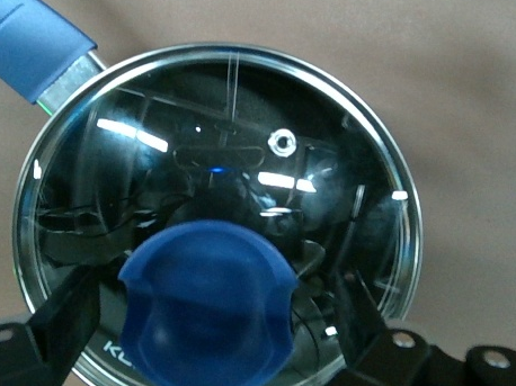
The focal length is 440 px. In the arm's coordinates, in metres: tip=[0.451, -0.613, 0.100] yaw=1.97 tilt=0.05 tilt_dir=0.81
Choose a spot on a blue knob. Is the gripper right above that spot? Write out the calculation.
Blue knob: pixel (207, 314)
Going straight down, the gripper lands at: (217, 296)
Offset right in the image ≈ -0.001 m
Offset up in the image ≈ 0.010 m (measured in the arm's xy plane; from this camera angle, the point appears below the landing spot)
Image right, in the arm's axes = (cos(yaw), sin(yaw)) = (cos(1.97), sin(1.97)) = (-0.389, 0.921)
Image up, in the arm's axes = (-sin(yaw), cos(yaw)) = (-0.921, -0.389)
Move = offset right × image right + offset up × image up = -0.001 × (-0.389, 0.921) + 0.010 × (-0.921, -0.389) = (-0.009, -0.005) m
New position = tip + move = (0.451, -0.613) + (-0.009, -0.005) = (0.442, -0.618) m
Distance to move = √((-0.009)² + (-0.005)²) = 0.010 m
Lined up (within 0.02 m)? 0.010 < 0.02, so yes
